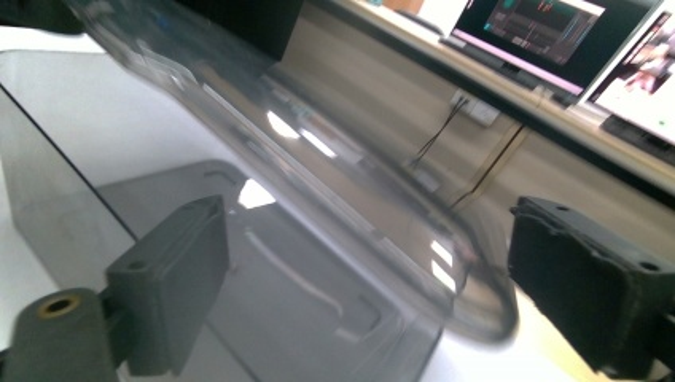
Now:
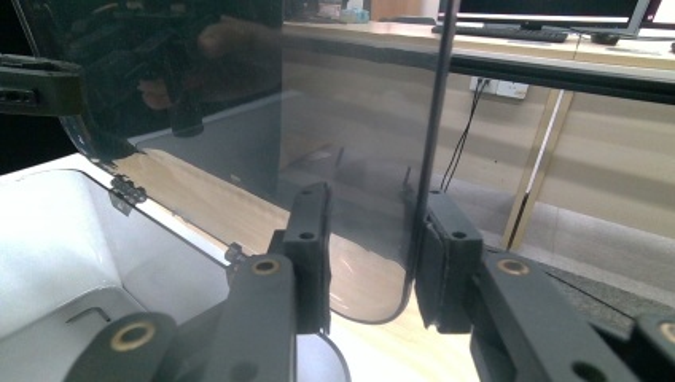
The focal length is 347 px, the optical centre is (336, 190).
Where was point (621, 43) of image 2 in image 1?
[571, 108]
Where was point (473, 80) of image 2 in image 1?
[456, 95]
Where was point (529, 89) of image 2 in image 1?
[496, 120]
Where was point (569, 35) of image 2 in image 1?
[537, 86]
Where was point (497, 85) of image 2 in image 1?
[473, 106]
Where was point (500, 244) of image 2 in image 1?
hidden
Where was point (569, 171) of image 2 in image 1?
[501, 195]
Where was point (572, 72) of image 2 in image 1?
[538, 117]
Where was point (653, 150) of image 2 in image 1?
[564, 197]
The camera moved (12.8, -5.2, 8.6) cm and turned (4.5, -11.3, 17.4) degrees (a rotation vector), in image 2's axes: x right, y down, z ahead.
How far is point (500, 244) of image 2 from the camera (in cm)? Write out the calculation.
Match in image 1: hidden, so can't triangulate
Depth by eye: about 135.0 cm
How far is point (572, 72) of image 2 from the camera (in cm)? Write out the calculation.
Match in image 1: (538, 117)
Lens distortion: small
With the camera's turn undone = (538, 117) rotated by (-4.5, 11.3, -17.4) degrees = (603, 62)
Disparity in x = 603 - 572 = 31 px
Pixels from centre = 603 - 336 = 267 px
Depth = (focal length * move right - pixels from centre * move ahead) / disparity = (347 * 12.8 - 267 * 8.6) / 31 = (4441.6 - 2296.2) / 31 = 2145.4 / 31 = 69.2 cm
